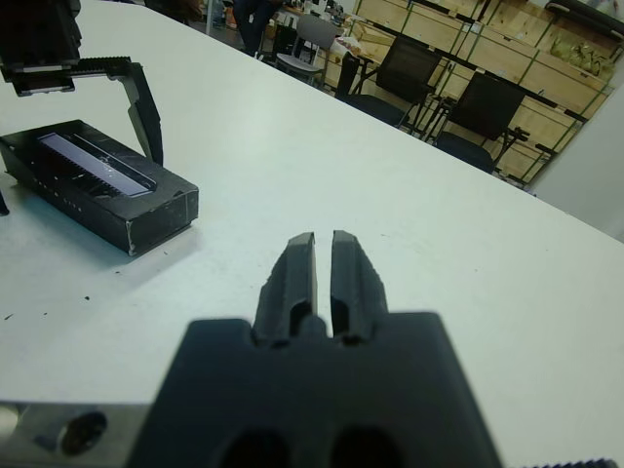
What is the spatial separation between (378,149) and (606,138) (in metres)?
3.473

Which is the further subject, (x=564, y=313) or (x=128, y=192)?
(x=564, y=313)

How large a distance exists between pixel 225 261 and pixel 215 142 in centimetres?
17.9

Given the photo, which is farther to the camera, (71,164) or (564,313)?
(564,313)

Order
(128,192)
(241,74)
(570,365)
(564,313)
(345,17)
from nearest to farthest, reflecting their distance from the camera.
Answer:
(128,192) < (570,365) < (564,313) < (241,74) < (345,17)

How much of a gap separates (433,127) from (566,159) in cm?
136.9

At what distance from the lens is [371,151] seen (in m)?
0.463

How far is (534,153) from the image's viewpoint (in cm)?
314.8

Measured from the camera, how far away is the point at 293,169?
330mm

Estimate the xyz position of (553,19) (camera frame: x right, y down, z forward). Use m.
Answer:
(2.454, -2.443, 2.939)

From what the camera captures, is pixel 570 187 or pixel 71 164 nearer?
pixel 71 164

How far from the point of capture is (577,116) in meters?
2.955

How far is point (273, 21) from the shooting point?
3490 millimetres

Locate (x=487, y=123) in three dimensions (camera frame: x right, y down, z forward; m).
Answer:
(1.632, -1.255, 2.850)

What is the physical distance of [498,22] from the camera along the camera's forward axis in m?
3.089

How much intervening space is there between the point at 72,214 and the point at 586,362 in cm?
41.3

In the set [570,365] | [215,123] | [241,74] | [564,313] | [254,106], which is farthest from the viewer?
[241,74]

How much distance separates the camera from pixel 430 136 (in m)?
3.180

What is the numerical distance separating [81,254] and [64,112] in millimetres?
196

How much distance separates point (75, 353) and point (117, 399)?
0.099 feet

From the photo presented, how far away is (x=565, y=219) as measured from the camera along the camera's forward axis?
54.7 centimetres

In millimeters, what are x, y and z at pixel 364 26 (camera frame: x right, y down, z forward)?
(502, -2652, 3413)

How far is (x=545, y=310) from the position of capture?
0.289 meters
